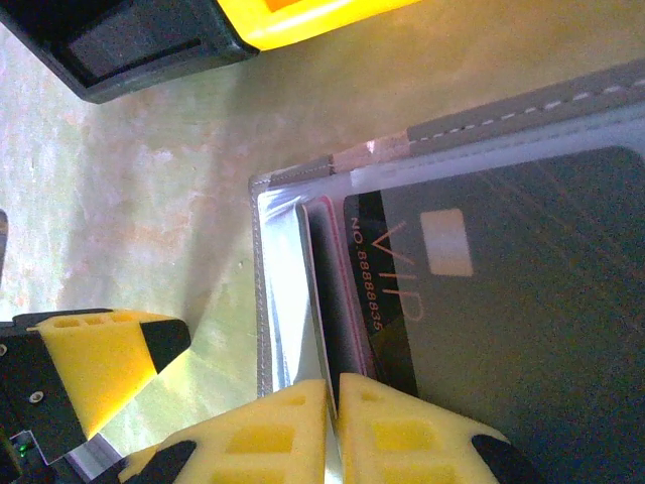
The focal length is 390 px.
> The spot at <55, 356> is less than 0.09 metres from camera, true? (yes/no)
No
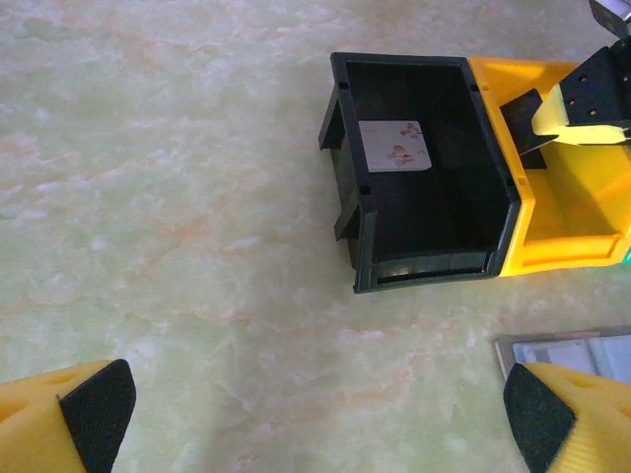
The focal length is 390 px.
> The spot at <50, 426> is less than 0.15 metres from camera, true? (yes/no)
Yes
